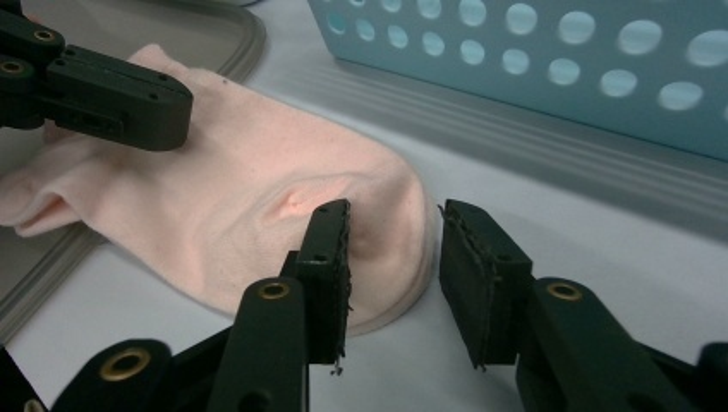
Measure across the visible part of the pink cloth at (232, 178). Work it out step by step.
Actual size ≈ 7.6 cm
Opposite edges: (189, 294), (264, 96)
Size in pixels = √((264 − 189)² + (294 − 96)²) = 212 px
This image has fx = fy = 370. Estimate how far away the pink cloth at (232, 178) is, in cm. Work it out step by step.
Depth = focal length × actual size / size in pixels = 370 × 7.6 / 212 = 13.3 cm
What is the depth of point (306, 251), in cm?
7.3
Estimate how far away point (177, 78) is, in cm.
16.1
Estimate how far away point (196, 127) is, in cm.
14.9
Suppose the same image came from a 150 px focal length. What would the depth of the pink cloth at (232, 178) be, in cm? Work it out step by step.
Depth = focal length × actual size / size in pixels = 150 × 7.6 / 212 = 5.4 cm
